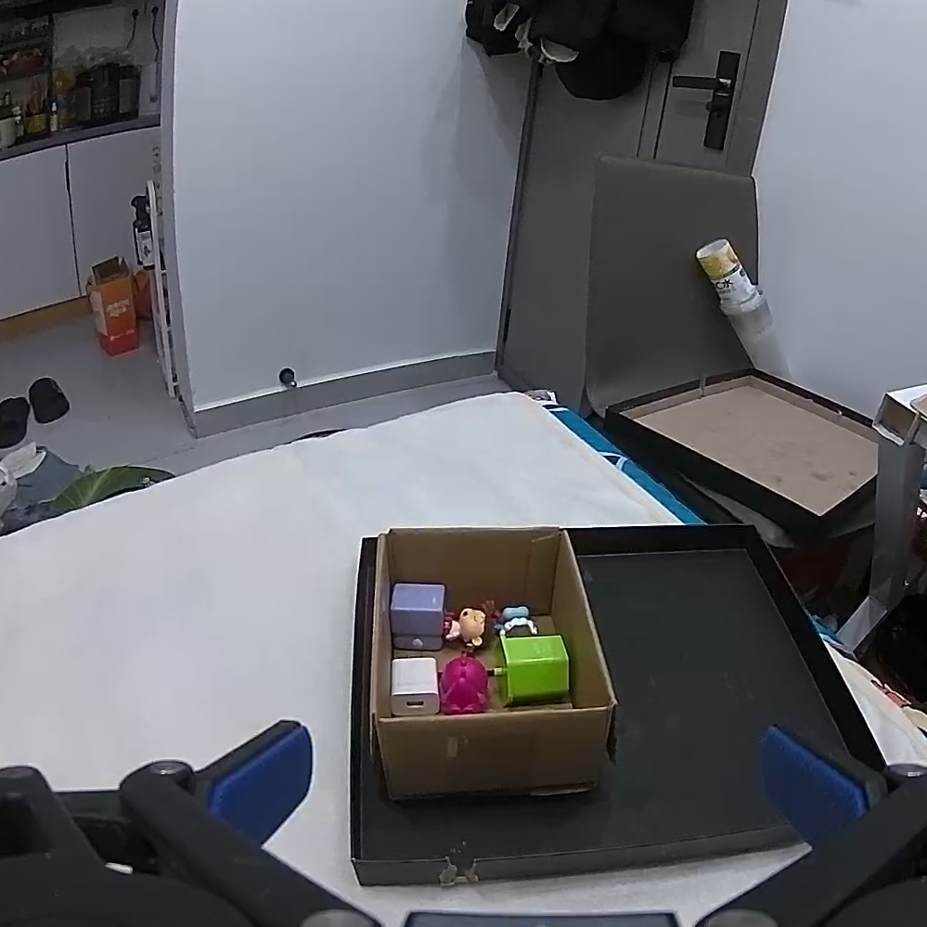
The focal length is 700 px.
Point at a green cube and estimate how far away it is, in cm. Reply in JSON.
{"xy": [534, 670], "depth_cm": 52.1}
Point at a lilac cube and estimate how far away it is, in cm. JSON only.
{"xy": [415, 602], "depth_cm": 56.4}
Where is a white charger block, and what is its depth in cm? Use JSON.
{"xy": [415, 678], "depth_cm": 52.6}
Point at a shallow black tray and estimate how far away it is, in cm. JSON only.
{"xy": [714, 649], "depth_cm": 62.8}
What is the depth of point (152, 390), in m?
1.79
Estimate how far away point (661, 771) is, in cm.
52.1
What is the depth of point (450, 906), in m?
0.42
